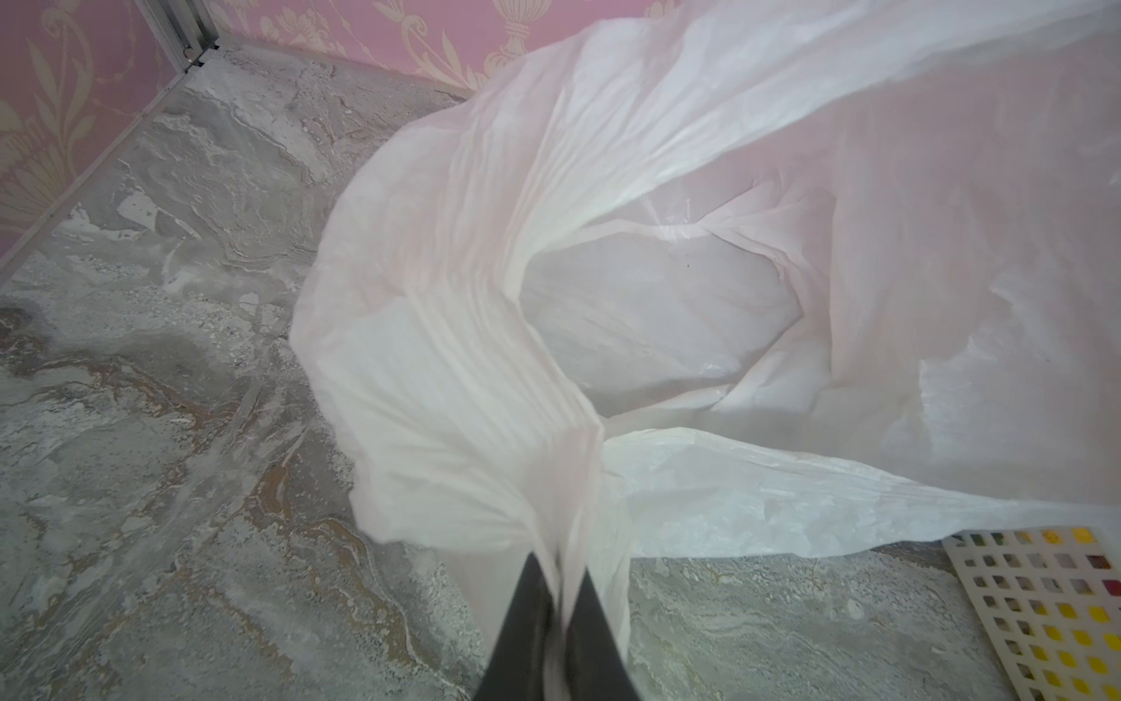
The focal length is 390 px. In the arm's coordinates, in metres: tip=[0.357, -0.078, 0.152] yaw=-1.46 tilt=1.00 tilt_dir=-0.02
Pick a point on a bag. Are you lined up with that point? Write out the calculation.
Bag: pixel (710, 300)
Where the gripper would land if lowered vertically: (502, 581)
Gap right in the picture ≈ 0.153 m
Gap up in the picture ≈ 0.182 m
Picture right, in the arm's axes = (cos(yaw), sin(yaw)) = (cos(-1.46), sin(-1.46)) = (0.111, -0.994)
Picture up, in the arm's axes = (-sin(yaw), cos(yaw)) = (0.994, 0.111)
Move = gap right × picture right + gap up × picture up = 0.153 × (0.111, -0.994) + 0.182 × (0.994, 0.111) = (0.198, -0.132) m
Target = tip + move = (0.357, -0.078) + (0.198, -0.132) = (0.555, -0.210) m
Length of the move = √(0.198² + (-0.132)²) = 0.238 m
Lined up (within 0.02 m)? 0.238 ≥ 0.02, so no
